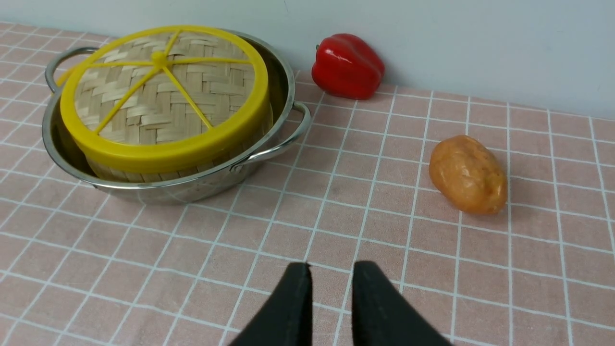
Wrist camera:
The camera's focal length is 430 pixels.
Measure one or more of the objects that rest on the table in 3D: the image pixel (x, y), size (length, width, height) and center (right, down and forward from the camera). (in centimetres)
brown potato: [468, 174]; [8.3, 5.3, 6.1]; [16.0, 1.1, 44.4] cm
silver metal pot: [59, 144]; [27.6, 20.2, 7.7]; [-14.0, -4.1, 50.9] cm

